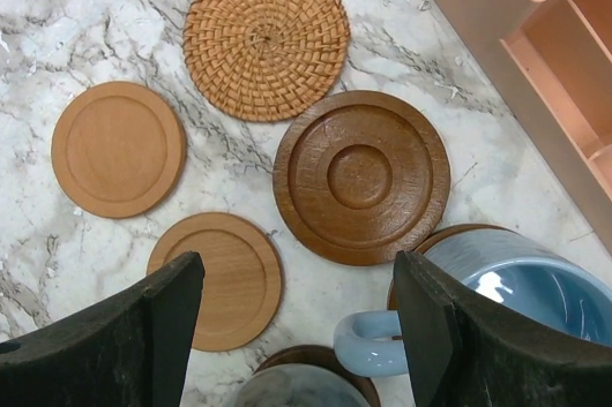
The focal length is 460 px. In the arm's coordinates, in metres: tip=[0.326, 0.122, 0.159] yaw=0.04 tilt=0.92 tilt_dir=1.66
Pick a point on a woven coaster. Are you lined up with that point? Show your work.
Woven coaster: pixel (266, 34)
Going straight down, the gripper lands at: (317, 240)
Gap right in the picture ≈ -0.032 m
Gap up in the picture ≈ 0.133 m
Picture right, in the arm's axes = (cos(yaw), sin(yaw)) = (cos(0.04), sin(0.04)) = (0.999, 0.040)
Picture up, in the arm's axes = (-sin(yaw), cos(yaw)) = (-0.040, 0.999)
Move = gap right · picture right + gap up · picture up = -0.032 · (0.999, 0.040) + 0.133 · (-0.040, 0.999) = (-0.037, 0.132) m
Target = tip + move = (0.326, 0.122) + (-0.037, 0.132) = (0.289, 0.254) m
Distance to move = √((-0.037)² + 0.132²) = 0.137 m
Lined up (within 0.02 m)? 0.137 ≥ 0.02, so no
